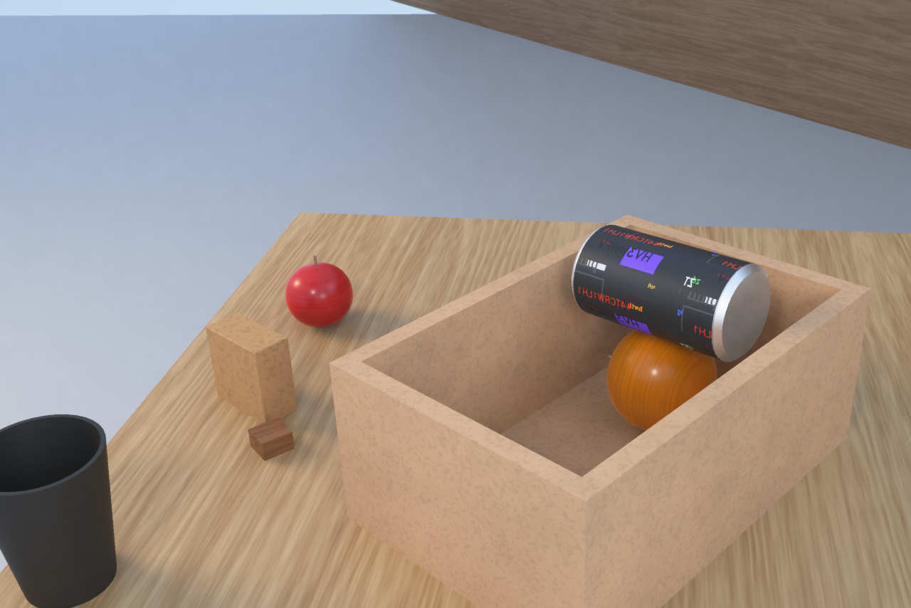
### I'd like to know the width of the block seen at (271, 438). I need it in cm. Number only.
3.1

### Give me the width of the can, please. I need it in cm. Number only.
6.4

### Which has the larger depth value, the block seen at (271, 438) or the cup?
block

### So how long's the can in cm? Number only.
13.3

